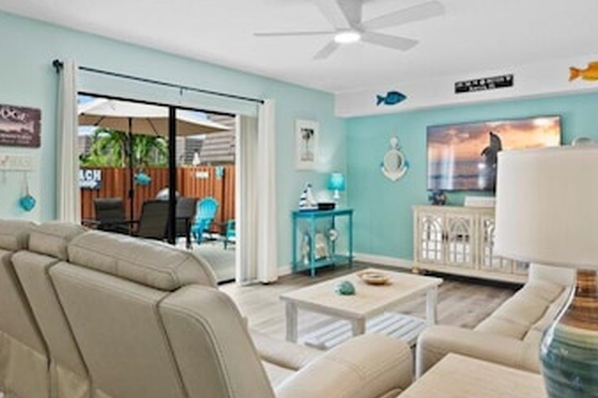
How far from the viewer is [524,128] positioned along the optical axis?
17.7 feet

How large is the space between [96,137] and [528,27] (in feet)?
12.7

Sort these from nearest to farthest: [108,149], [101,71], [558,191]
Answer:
[558,191]
[101,71]
[108,149]

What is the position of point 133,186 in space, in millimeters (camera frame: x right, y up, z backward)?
(-1785, 144, -4913)

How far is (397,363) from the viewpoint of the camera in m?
1.64

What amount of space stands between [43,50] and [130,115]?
1.28m

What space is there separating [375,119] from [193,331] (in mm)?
5765

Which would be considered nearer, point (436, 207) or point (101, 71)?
point (101, 71)

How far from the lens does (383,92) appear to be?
20.0 ft

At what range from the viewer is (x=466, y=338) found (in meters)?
1.96

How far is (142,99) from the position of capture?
414 cm

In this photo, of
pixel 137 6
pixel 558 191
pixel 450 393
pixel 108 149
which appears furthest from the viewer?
pixel 108 149

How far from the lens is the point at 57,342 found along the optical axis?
1734mm

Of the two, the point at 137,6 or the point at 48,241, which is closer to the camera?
the point at 48,241

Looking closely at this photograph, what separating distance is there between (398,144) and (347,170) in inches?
34.0

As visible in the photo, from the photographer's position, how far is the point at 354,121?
6726 millimetres

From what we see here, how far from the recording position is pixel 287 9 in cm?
326

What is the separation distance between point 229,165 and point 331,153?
1.42m

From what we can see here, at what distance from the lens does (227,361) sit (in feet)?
3.58

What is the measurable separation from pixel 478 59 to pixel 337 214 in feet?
8.14

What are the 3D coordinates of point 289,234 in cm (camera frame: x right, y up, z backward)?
(-15, -42, -587)

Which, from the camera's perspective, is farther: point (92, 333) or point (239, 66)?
point (239, 66)

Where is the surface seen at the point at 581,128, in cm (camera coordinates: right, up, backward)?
(288, 76, -515)
